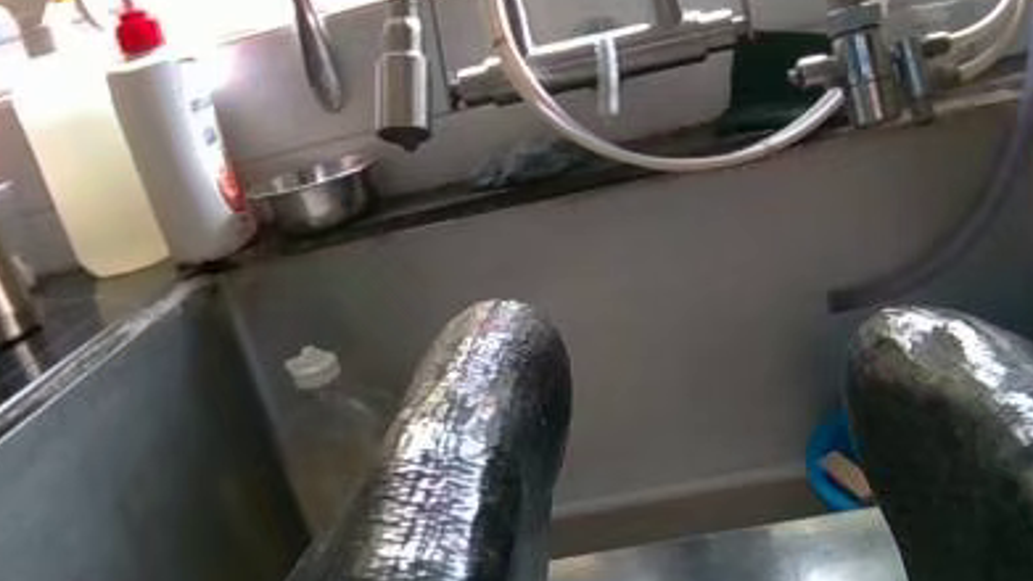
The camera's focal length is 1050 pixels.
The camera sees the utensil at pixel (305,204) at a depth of 67.0 cm.
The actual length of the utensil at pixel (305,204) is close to 7.4 cm.
